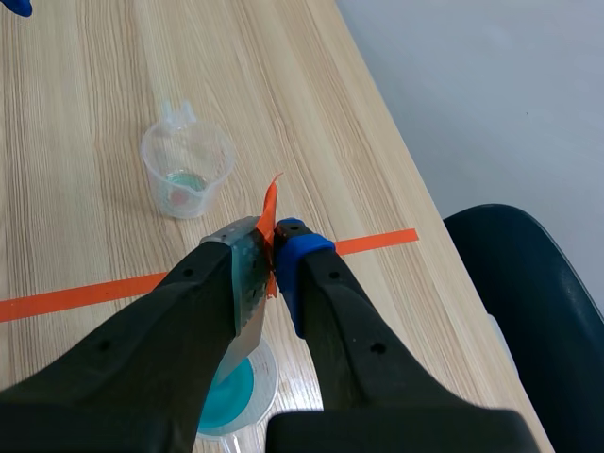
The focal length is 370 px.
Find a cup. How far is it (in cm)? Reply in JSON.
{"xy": [187, 153], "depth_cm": 48.2}
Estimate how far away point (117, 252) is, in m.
0.397
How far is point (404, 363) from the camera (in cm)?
6.5
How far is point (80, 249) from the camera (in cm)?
38.5
